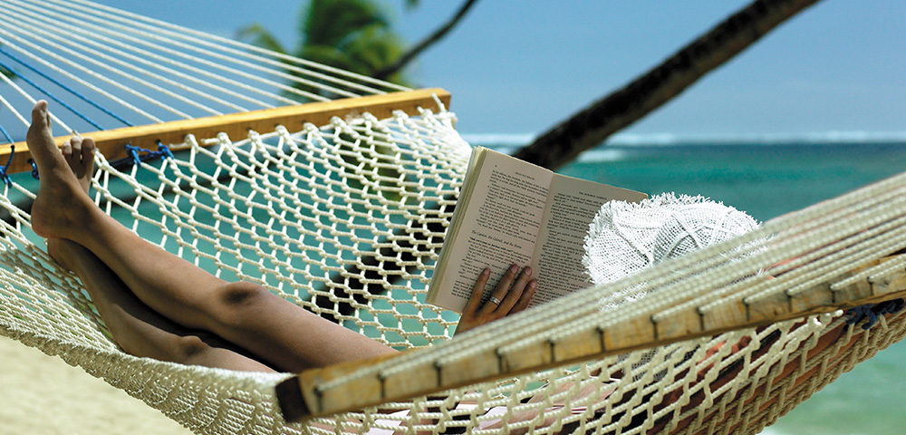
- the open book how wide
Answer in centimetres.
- Best guess: 21.0cm.
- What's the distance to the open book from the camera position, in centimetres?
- Close to 106.5cm.
